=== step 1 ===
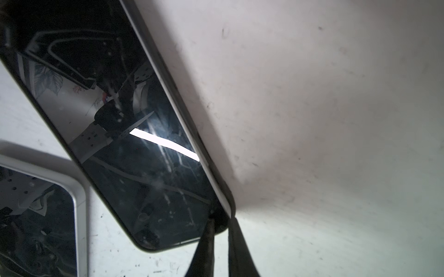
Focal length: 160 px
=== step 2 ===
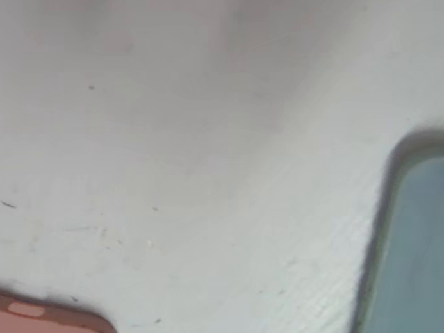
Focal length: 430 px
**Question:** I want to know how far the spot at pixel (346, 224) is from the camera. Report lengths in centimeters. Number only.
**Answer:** 17.4

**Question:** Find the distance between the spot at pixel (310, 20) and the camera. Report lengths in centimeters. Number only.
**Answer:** 15.1

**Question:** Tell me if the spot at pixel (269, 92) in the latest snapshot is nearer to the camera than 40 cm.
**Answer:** yes

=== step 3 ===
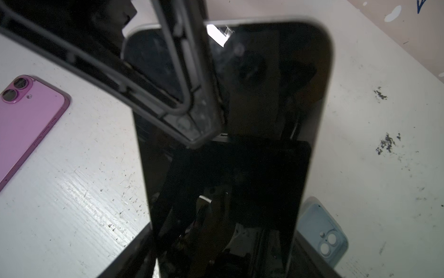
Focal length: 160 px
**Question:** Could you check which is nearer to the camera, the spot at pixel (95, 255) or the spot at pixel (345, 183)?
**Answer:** spot at pixel (95, 255)

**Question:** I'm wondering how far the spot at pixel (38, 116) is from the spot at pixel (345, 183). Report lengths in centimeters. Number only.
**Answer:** 44.9

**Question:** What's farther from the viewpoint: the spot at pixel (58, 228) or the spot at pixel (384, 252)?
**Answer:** spot at pixel (384, 252)

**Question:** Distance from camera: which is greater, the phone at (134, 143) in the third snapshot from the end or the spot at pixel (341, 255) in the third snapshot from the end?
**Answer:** spot at pixel (341, 255) in the third snapshot from the end

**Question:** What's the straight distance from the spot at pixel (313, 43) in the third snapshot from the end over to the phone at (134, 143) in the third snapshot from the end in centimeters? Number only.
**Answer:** 8.9

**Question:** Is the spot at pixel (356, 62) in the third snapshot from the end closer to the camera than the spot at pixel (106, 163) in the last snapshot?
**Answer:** yes

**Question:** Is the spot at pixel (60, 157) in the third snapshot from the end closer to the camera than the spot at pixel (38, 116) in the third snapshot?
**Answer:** yes

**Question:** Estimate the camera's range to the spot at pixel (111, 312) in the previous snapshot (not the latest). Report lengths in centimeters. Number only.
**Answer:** 21.5

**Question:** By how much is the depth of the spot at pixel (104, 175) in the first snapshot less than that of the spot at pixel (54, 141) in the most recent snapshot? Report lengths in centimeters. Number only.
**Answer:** 12.3

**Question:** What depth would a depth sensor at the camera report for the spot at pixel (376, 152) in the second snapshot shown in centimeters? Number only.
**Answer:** 16.3

